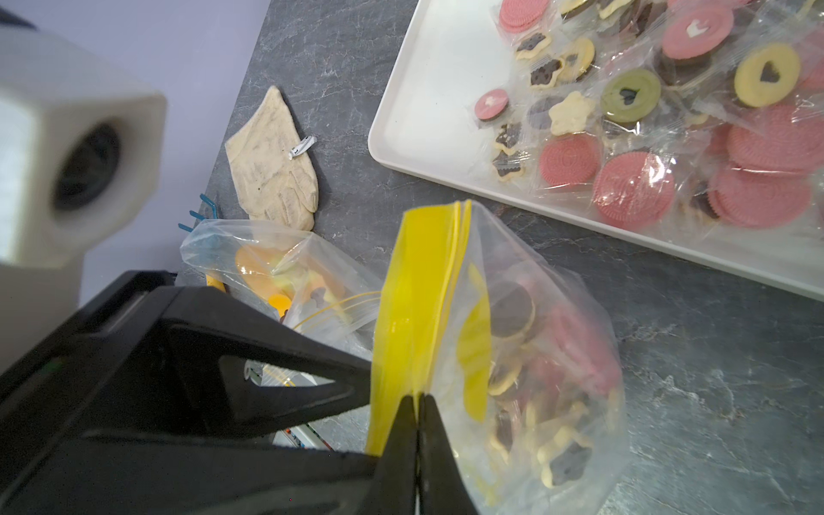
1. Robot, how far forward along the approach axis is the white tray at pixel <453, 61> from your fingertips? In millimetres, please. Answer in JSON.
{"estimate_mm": 290}
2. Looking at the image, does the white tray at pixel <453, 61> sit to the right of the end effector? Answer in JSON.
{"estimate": true}
